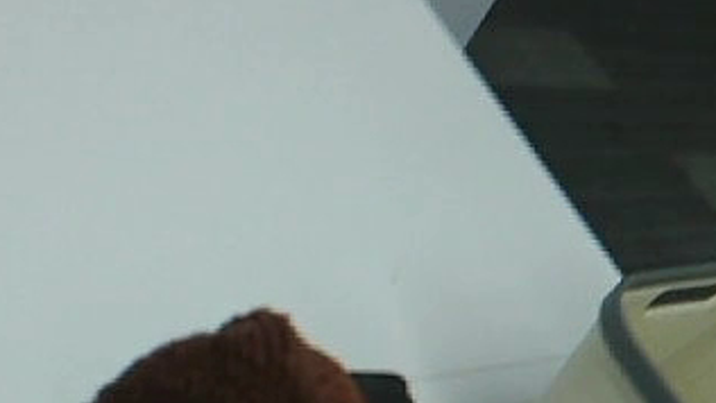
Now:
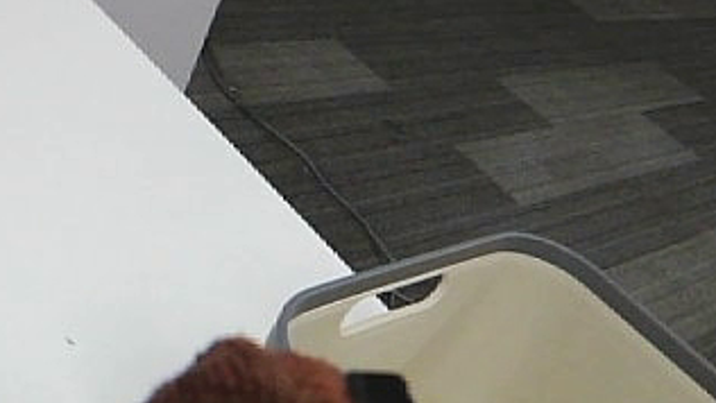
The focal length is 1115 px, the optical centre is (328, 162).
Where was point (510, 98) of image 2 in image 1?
out of view
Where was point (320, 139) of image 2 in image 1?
[542, 125]
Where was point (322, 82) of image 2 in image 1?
[551, 70]
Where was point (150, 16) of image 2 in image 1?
[440, 0]
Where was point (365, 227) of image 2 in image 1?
hidden
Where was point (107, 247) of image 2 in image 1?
[422, 207]
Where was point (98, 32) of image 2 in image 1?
[417, 17]
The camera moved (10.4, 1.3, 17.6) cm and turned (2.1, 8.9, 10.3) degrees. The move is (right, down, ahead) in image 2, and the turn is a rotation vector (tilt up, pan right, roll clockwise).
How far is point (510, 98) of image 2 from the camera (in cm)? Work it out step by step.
Same point in image 1: out of view, so can't triangulate
Depth ≈ 339.5 cm
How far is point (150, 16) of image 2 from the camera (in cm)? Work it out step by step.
Same point in image 1: (440, 0)
Lens distortion: small
Without the rotation = (440, 0) rotated by (-2.1, -8.9, -10.3) degrees = (240, 40)
Shift in x = 240 − 150 = 90 px
Pixels from centre = 240 − 328 = -88 px
Depth = (focal length × move right − pixels from centre × move ahead) / shift = (1115 × 10.4 − (-88) × 17.6) / 90 = (11596 − (-1548.8)) / 90 = 13144.8 / 90 = 146.1 cm
